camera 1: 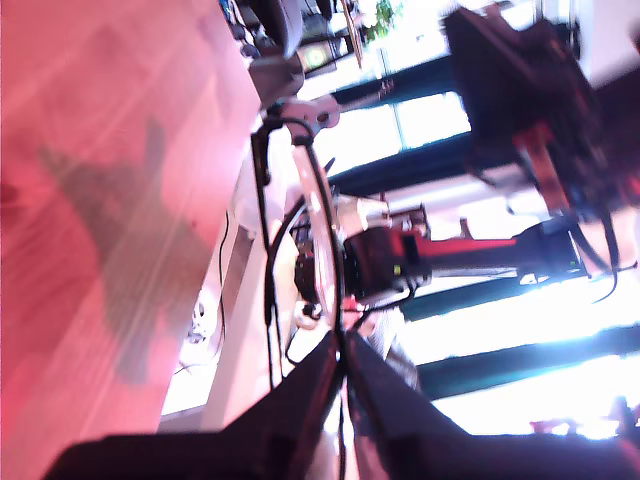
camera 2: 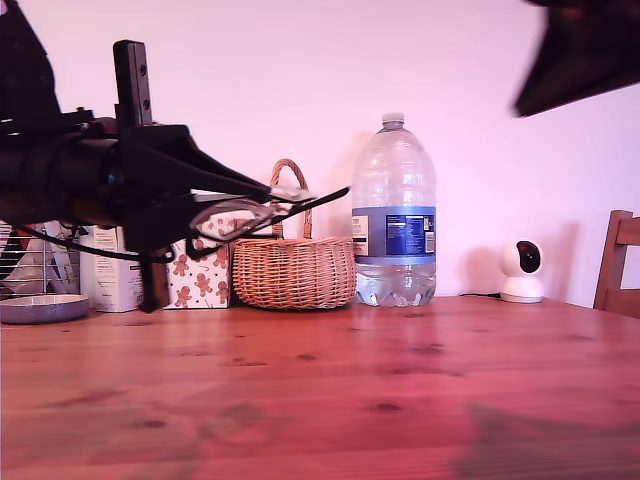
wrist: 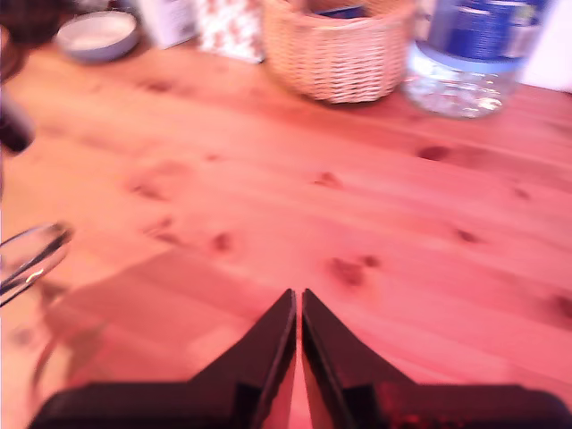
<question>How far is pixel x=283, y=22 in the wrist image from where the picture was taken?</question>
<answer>About 20.5in.</answer>
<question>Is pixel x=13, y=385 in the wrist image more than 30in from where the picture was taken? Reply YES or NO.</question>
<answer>NO</answer>
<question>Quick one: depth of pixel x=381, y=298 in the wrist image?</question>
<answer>About 14.6in.</answer>
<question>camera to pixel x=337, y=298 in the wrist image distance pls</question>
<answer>It's roughly 14.6in from the lens.</answer>
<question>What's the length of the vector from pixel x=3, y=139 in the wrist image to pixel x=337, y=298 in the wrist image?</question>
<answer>The distance is about 11.3in.</answer>
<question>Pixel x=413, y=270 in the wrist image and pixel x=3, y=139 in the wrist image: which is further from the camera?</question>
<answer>Pixel x=413, y=270 in the wrist image is the farther one.</answer>
